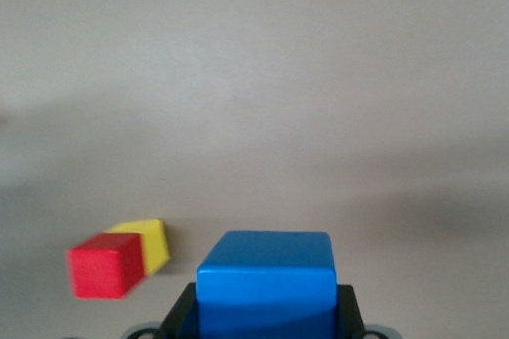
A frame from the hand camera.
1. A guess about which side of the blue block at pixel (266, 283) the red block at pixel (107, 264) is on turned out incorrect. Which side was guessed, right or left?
right
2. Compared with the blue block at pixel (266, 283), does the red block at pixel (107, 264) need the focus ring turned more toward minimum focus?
no
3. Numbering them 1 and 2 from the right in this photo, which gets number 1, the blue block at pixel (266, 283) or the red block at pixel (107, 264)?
the blue block
